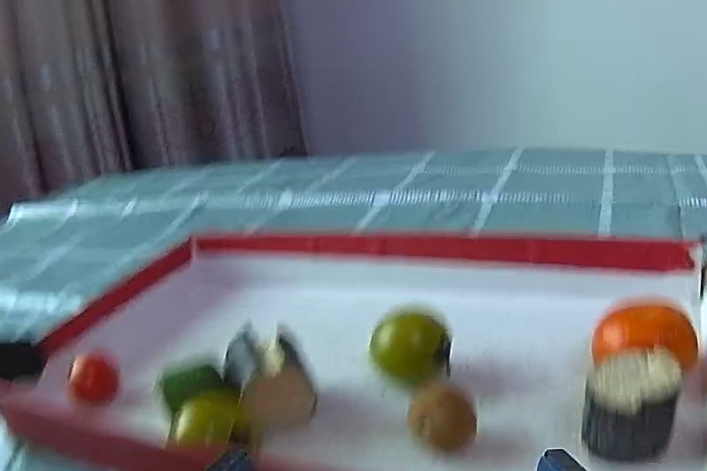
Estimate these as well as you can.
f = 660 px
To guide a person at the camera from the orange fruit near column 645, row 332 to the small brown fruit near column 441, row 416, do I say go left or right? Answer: left
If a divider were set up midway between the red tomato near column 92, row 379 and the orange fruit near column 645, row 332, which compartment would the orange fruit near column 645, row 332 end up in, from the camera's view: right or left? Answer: right
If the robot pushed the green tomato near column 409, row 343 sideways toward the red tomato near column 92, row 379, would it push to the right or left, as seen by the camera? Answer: left
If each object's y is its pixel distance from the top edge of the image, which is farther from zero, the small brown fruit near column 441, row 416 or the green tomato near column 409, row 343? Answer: the small brown fruit
